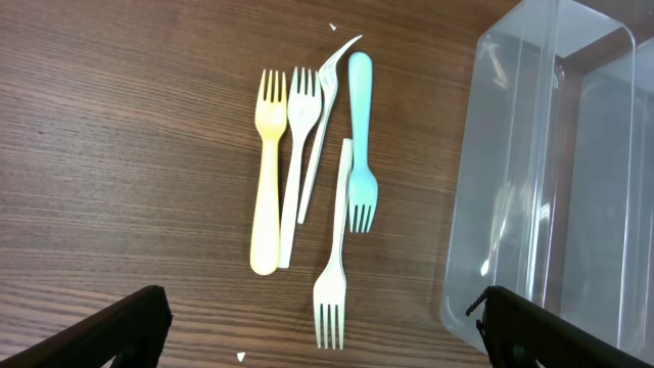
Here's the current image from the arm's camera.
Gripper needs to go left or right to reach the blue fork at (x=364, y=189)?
I'm going with right.
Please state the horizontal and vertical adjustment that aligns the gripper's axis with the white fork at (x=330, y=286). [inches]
The gripper should go 0.1 inches right and 4.6 inches down.
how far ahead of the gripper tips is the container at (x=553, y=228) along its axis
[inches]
The container at (x=553, y=228): 8.3 inches.
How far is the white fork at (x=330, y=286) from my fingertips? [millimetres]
Around 174 millimetres to the white fork at (x=330, y=286).
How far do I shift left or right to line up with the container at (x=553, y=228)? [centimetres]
Probably 22.9 centimetres right.
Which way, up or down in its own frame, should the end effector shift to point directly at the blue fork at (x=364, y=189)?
In the gripper frame, pointing straight at the blue fork at (x=364, y=189) requires the gripper to move down.
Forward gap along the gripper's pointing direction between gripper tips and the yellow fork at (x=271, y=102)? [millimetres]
I'd say 202 millimetres.
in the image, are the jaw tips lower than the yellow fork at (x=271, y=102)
Yes.
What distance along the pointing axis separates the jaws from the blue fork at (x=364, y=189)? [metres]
Approx. 0.173 metres.
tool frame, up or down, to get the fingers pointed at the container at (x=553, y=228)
For pointing at the container at (x=553, y=228), the required vertical shift in the gripper's frame is down.
